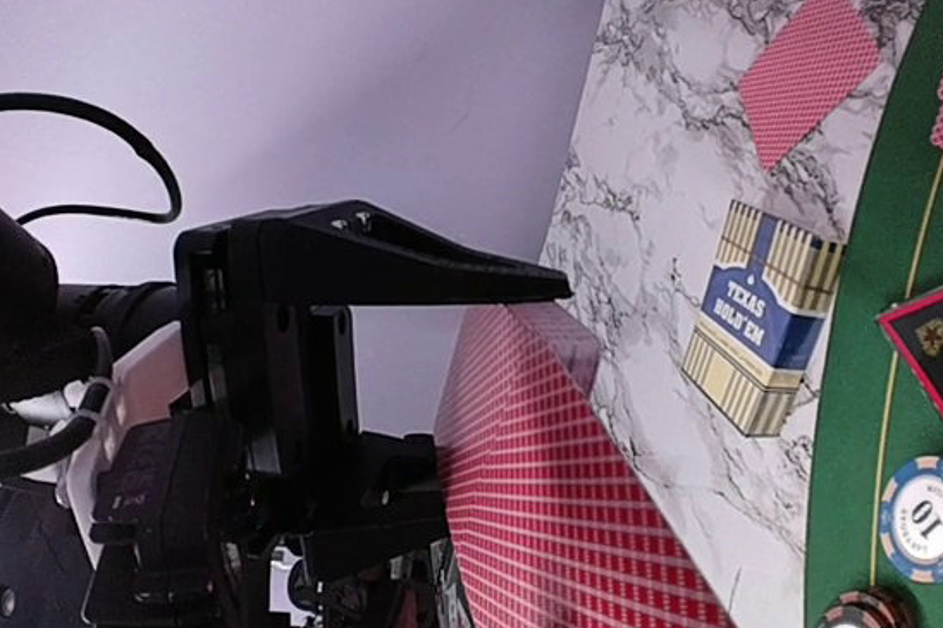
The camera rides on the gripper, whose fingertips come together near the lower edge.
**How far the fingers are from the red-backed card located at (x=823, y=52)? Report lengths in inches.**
About 10.1 inches.

